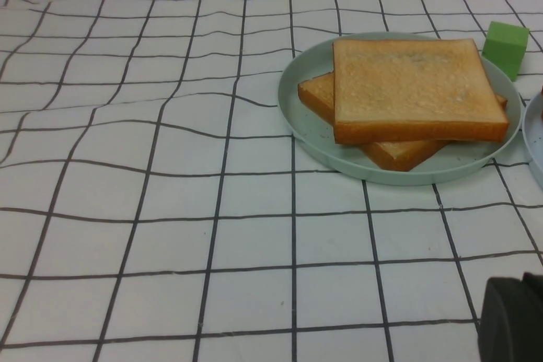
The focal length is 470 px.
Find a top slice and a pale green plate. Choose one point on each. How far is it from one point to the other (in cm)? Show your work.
Top slice: pixel (414, 95), depth ≈ 32.9 cm
Pale green plate: pixel (463, 157), depth ≈ 33.6 cm
Gap in the image plane ≈ 5.6 cm
Depth gap = 33.6 - 32.9 = 0.7 cm
Straight-line distance = sqrt(gap in the image plane^2 + depth gap^2) = sqrt(5.6^2 + 0.7^2) = 5.6 cm
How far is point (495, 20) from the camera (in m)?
0.491
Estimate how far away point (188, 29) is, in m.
0.448
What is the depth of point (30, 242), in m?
0.271
